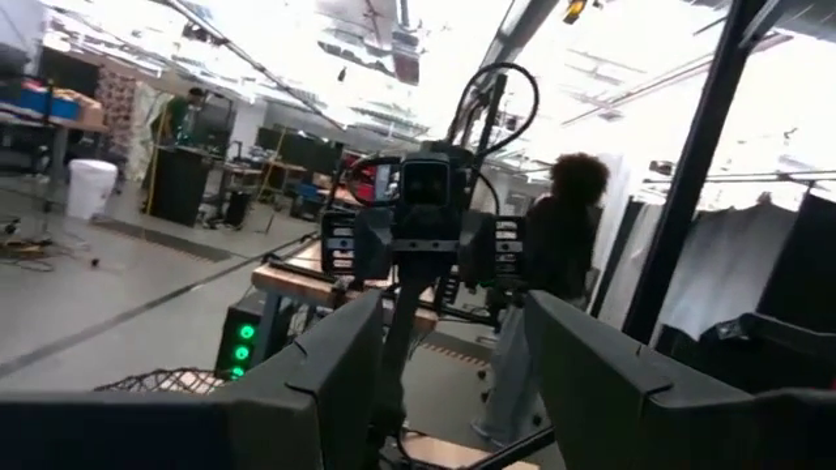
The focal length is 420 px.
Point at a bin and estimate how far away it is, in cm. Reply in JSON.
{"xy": [92, 171], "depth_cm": 449.2}
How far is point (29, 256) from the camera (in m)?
3.339
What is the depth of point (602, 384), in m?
0.071
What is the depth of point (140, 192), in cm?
521.2
